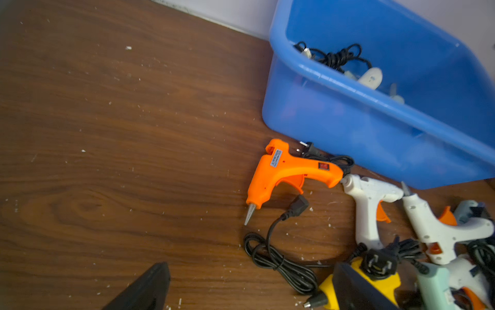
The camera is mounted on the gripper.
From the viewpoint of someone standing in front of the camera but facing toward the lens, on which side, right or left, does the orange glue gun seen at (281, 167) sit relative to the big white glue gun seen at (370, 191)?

right

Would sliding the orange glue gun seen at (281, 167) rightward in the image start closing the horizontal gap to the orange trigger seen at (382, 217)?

yes

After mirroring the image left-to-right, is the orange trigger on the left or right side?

left

